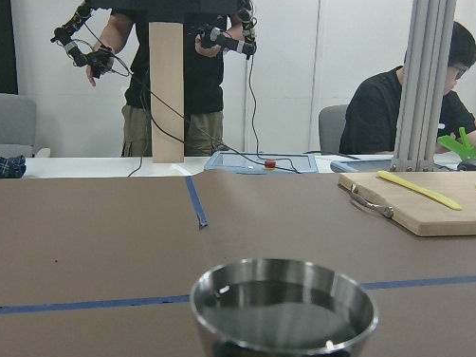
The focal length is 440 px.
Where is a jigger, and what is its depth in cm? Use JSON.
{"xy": [285, 326], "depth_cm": 14.9}
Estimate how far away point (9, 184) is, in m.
0.657
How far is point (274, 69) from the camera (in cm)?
262.6
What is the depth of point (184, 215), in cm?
54.1
